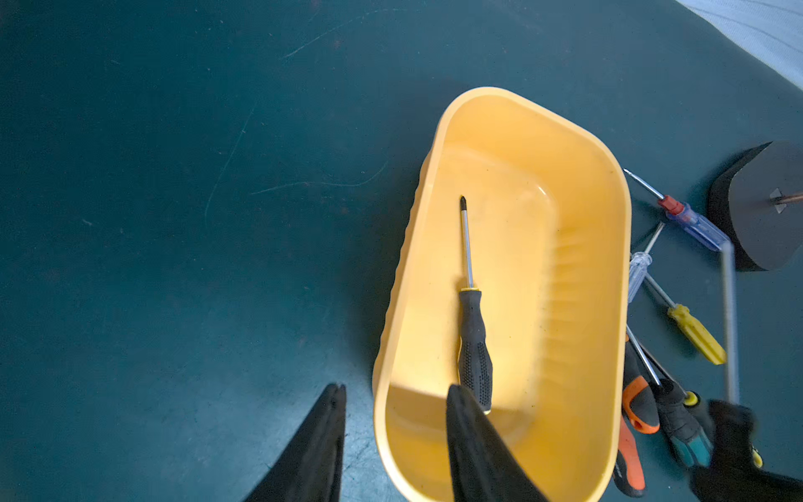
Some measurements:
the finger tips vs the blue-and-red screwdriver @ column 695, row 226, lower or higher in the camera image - lower
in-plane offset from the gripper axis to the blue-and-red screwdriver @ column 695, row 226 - right by 32.5 cm / down by 3.4 cm
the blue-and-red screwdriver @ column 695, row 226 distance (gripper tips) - 39.3 cm
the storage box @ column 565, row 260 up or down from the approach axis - down
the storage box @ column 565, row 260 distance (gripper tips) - 20.7 cm
